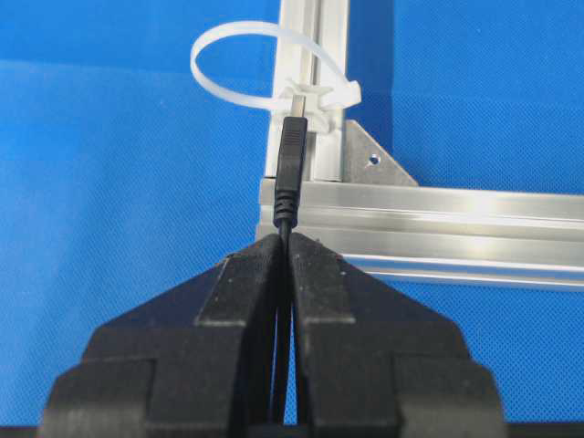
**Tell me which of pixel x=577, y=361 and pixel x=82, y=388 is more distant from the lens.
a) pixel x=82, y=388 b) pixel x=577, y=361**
b

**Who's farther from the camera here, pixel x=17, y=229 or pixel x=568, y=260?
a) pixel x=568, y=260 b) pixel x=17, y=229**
b

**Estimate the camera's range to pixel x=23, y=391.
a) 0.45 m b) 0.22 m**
b

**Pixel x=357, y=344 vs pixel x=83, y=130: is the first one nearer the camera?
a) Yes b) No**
a

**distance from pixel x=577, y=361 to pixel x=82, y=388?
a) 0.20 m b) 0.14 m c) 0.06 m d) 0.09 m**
a

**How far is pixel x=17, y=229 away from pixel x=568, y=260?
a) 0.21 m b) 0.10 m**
a

